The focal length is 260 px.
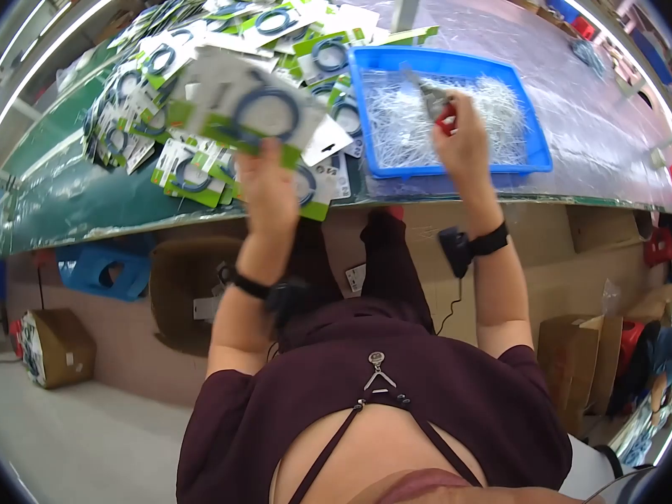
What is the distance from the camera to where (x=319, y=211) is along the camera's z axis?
1.510 feet

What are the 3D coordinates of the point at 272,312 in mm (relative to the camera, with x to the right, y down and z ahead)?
(-82, 78, 321)

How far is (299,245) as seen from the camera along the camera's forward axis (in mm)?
609

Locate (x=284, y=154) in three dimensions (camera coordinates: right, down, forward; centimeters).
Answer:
(-6.3, -12.0, 29.8)

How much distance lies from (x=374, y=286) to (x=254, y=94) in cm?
55.4

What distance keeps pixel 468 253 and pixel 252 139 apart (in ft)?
1.021

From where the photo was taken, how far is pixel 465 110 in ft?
0.811

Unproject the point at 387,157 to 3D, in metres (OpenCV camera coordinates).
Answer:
(0.098, -0.176, 0.455)

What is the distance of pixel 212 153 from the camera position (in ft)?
1.389

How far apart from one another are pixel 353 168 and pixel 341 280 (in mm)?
728

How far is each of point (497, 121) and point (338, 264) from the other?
0.859m

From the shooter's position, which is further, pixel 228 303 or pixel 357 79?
pixel 357 79

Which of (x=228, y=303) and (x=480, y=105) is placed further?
(x=480, y=105)

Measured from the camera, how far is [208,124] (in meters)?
0.229

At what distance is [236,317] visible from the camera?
322 mm

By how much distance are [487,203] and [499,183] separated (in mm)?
256

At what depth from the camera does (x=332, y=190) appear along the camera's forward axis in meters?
0.457

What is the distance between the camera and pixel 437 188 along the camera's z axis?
465 mm

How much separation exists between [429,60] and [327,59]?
0.754 ft

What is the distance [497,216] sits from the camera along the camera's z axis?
0.278 m
